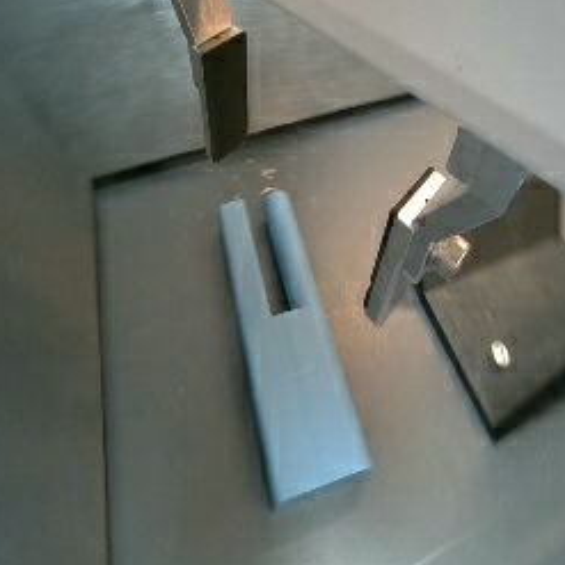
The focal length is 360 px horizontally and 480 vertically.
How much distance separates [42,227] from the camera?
21.6 centimetres

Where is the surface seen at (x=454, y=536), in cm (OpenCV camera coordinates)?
(8.8, 9.7, 18.3)

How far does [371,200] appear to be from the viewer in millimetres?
285

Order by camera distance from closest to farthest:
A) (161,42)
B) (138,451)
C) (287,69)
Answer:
(138,451), (161,42), (287,69)

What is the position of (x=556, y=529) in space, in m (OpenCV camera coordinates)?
(0.141, 0.095, 0.187)

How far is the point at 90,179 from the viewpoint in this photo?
27.0 cm

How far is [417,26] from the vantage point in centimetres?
6.4

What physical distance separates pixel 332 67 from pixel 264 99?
0.065 meters

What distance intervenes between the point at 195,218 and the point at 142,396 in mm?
108

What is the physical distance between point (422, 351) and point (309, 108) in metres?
0.178

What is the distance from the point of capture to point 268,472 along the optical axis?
0.177m

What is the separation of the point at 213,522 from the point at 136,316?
0.356 feet

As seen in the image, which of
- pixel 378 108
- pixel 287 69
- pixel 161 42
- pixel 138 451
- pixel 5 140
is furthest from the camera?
pixel 378 108

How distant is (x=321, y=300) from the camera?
225mm

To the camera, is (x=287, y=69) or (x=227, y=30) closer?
(x=227, y=30)

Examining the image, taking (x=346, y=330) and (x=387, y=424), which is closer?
(x=387, y=424)

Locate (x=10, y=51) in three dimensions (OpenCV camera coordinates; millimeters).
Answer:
(-193, -123, 247)

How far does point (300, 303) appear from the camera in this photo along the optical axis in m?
0.218

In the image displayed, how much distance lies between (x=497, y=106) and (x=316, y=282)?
18.9cm

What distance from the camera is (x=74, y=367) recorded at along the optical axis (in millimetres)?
194

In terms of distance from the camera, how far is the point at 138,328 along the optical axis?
227 mm

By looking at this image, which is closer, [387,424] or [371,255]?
[387,424]

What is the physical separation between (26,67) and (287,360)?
0.802 ft
